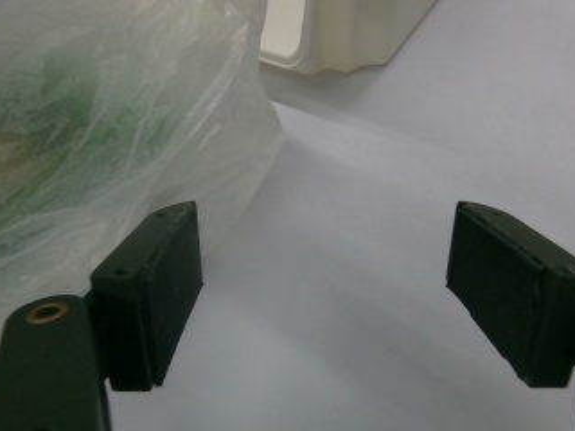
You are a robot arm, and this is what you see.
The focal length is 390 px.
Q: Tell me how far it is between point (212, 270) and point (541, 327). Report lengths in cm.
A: I get 12.8 centimeters.
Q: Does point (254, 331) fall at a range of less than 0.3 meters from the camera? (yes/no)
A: yes
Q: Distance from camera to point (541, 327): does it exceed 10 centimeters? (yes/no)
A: no
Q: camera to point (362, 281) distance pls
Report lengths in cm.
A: 15.6 centimeters.
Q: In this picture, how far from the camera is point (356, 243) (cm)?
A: About 16.6 centimeters from the camera.
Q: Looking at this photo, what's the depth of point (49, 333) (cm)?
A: Looks like 6.2 centimeters.
